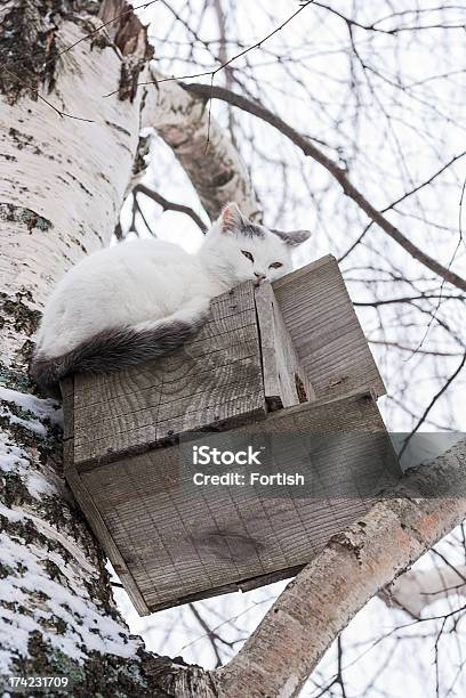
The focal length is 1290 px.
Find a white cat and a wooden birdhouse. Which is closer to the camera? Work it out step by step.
White cat: pixel (150, 297), depth ~ 145.1 cm
Wooden birdhouse: pixel (233, 404), depth ~ 130.7 cm
Depths: 130.7 < 145.1
Closer to the camera: wooden birdhouse
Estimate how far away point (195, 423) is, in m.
1.303
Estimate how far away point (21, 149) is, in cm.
168.9
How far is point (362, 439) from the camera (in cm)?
131.2
